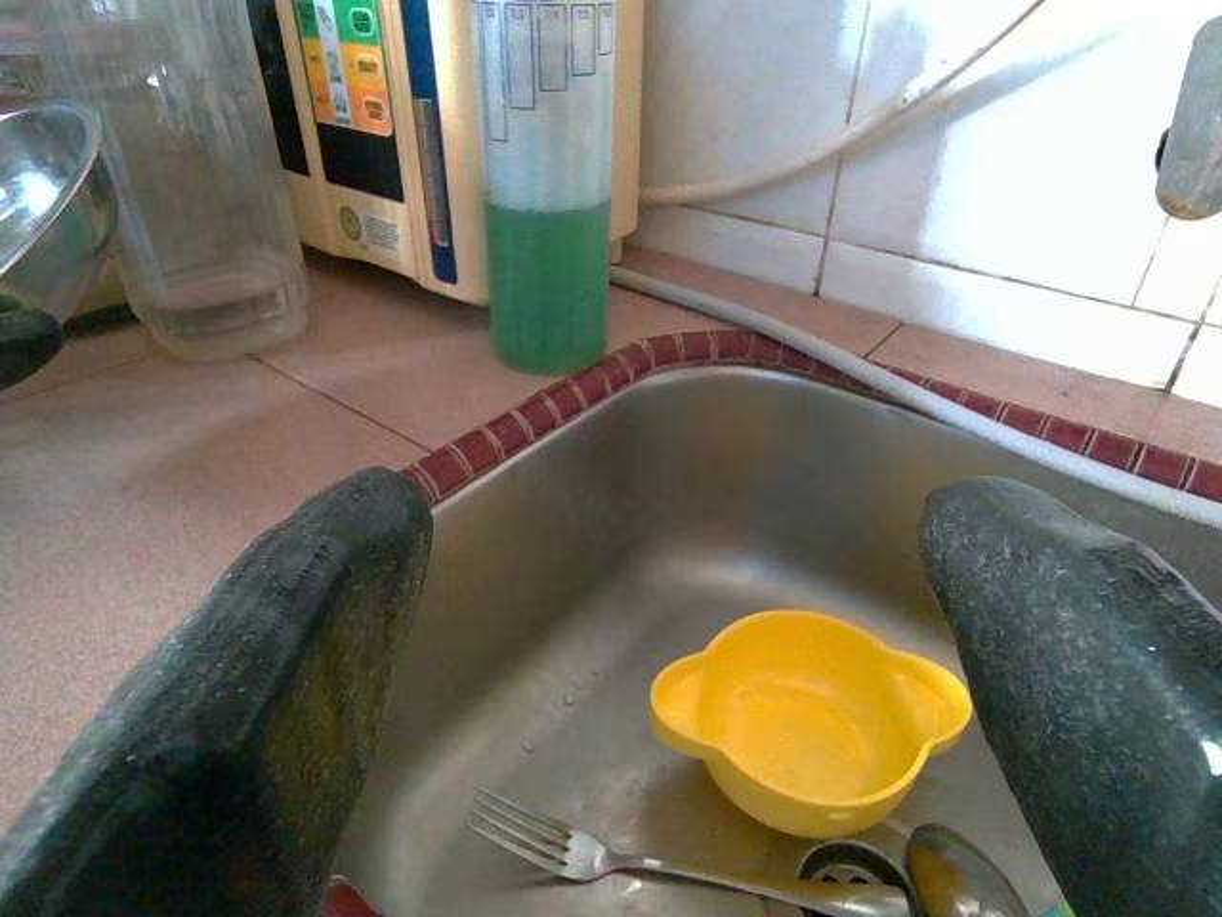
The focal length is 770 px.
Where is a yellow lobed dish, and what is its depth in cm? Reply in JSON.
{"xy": [814, 715], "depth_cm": 37.8}
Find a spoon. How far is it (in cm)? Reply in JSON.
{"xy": [946, 879], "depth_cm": 32.7}
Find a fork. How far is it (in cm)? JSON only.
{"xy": [581, 856], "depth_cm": 33.9}
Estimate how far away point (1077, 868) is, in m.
0.070
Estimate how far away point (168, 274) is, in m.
0.375
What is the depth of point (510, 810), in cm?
35.7
